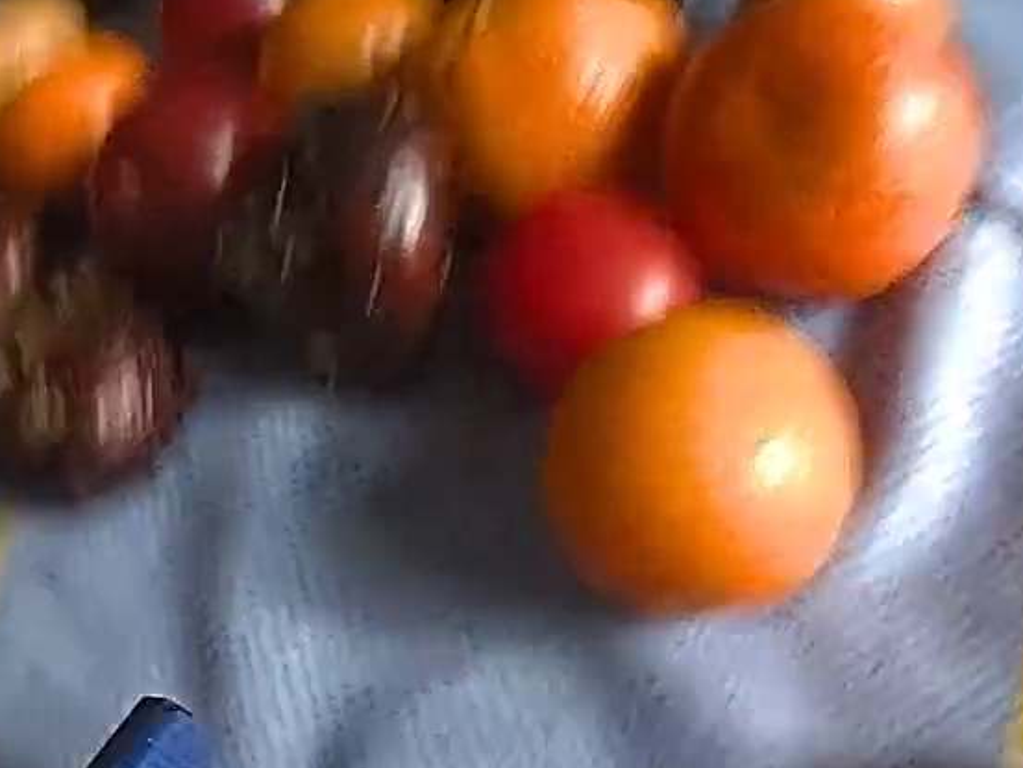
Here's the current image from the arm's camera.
If you swept your gaze across the photo from one side edge to the other, which edge, right or left, should you start from to reach the orange at (702, 456) as late as possible?
left
A hand reaching in from which edge of the photo is more likely to knock the orange at (702, 456), right or left?
right
